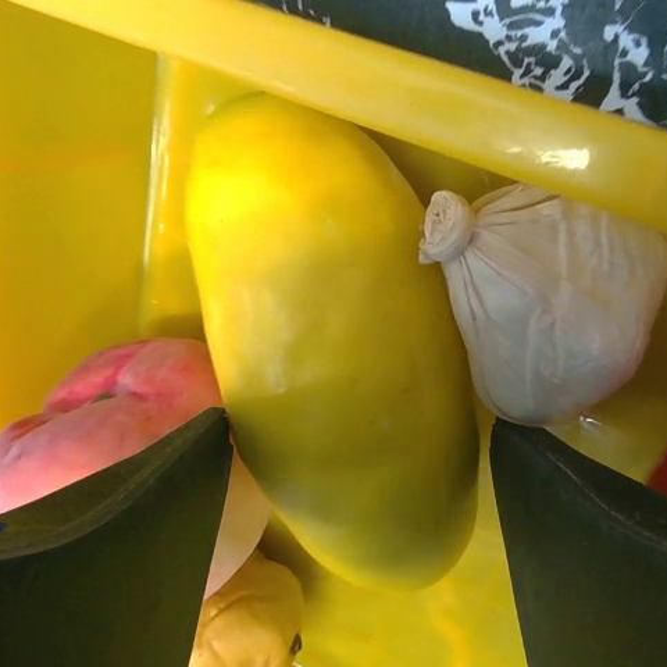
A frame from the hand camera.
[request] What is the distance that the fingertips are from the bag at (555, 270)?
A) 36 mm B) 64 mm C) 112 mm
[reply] B
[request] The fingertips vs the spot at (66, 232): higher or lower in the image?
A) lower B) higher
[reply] A
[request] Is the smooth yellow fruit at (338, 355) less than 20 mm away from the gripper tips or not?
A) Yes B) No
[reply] B
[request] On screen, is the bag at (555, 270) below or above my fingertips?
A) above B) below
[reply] A
